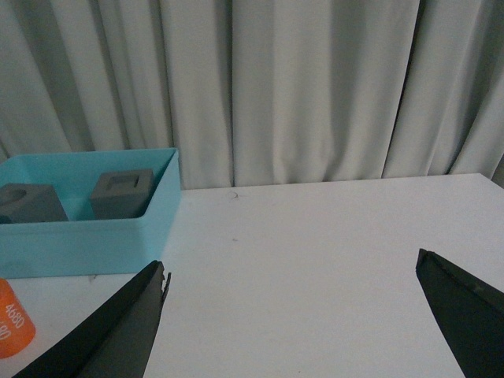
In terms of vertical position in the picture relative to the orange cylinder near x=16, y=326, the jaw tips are further up.
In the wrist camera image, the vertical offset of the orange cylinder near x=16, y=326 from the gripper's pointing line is 0.235 m down.
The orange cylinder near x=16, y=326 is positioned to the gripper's left.
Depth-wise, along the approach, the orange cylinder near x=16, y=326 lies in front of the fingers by 0.150 m.
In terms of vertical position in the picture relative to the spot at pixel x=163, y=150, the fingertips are further down.
